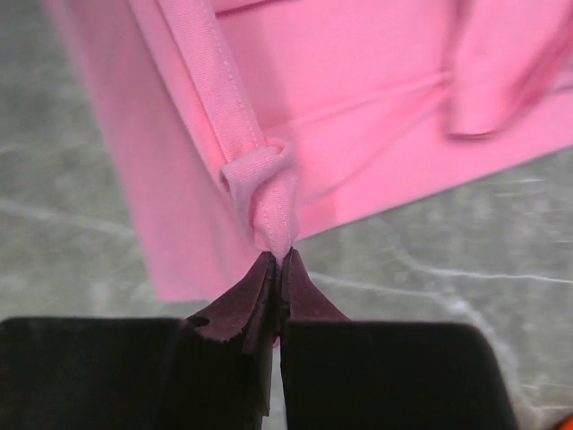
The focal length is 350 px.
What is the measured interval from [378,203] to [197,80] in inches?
5.74

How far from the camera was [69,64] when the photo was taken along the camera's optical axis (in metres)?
0.206

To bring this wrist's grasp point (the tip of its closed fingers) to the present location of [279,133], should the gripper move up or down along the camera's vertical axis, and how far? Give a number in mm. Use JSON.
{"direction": "up", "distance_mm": 69}

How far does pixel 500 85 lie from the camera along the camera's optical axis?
21.9 cm

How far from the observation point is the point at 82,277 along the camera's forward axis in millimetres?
236

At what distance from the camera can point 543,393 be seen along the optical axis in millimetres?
300

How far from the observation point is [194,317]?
3.08 inches

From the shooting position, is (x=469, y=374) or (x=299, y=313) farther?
(x=299, y=313)

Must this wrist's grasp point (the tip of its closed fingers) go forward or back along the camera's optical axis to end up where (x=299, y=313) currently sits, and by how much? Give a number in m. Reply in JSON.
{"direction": "back", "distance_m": 0.069}

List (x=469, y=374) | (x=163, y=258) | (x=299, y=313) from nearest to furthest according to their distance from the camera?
(x=469, y=374)
(x=299, y=313)
(x=163, y=258)

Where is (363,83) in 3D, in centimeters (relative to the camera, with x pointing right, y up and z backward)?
(4.4, 8.1, -22.1)

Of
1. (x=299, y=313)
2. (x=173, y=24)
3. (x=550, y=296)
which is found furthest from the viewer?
(x=550, y=296)

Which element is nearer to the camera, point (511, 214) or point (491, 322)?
point (511, 214)

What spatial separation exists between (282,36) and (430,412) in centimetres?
22.0

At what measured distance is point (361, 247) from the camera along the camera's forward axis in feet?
0.824

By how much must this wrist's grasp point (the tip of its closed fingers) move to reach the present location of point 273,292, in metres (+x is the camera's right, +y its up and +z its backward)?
(-0.001, -0.005, 0.046)

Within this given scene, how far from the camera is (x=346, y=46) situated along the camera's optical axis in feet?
0.705

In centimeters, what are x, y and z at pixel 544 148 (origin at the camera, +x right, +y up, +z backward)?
(17.6, 4.5, -24.4)

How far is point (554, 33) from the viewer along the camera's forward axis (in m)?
0.215

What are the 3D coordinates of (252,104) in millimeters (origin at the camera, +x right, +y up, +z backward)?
(-25, 67, -218)

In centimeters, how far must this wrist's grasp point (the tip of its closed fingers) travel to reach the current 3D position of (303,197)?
8.9

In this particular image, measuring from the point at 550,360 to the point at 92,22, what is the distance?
415 mm

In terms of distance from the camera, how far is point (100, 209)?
0.227 metres

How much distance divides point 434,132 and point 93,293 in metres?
0.255

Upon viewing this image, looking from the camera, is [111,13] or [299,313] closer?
[299,313]

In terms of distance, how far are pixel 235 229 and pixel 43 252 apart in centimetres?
12.7

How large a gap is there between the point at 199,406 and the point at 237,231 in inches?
7.65
